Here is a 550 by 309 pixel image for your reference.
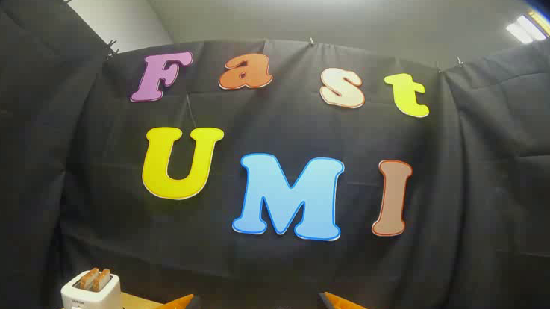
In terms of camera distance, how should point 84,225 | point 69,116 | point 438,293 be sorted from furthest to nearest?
point 69,116 > point 84,225 > point 438,293

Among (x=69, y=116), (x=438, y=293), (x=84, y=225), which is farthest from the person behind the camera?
(x=69, y=116)

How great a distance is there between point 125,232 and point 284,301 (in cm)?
67.5

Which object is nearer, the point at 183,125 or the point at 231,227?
the point at 231,227

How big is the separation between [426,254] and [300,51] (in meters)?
1.052

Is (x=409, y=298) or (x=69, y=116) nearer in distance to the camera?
(x=409, y=298)

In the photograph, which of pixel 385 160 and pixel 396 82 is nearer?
pixel 385 160

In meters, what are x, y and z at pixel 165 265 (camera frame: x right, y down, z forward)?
(-0.401, 0.443, 0.732)

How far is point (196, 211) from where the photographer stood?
789 mm

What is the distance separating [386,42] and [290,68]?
125.0 centimetres

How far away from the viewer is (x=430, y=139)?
0.824 m

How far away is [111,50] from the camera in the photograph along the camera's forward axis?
45.58 inches

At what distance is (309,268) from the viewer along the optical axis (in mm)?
709

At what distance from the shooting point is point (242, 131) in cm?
87.4

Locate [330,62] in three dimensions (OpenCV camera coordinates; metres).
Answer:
(0.238, -0.464, 0.969)

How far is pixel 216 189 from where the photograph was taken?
2.653 ft

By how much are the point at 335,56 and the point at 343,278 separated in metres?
1.009

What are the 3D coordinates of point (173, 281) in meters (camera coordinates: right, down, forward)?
(-0.371, 0.512, 0.712)

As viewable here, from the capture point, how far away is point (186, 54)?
104.1cm

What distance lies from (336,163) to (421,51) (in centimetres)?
163.9

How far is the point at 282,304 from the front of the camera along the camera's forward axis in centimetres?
67.4

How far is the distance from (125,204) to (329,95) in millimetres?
930

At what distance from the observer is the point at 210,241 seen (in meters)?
0.753
